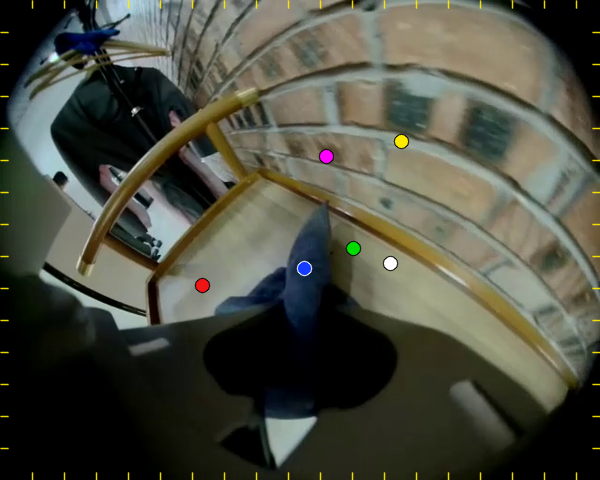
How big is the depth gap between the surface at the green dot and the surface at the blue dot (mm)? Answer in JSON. {"estimate_mm": 23}
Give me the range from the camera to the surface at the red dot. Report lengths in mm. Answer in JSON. {"estimate_mm": 147}
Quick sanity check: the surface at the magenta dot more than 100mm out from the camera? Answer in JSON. {"estimate": true}
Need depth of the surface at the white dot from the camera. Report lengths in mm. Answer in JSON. {"estimate_mm": 104}
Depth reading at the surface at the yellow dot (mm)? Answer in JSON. {"estimate_mm": 100}
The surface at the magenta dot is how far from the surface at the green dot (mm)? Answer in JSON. {"estimate_mm": 144}
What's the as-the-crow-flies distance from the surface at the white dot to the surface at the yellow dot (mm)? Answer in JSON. {"estimate_mm": 113}
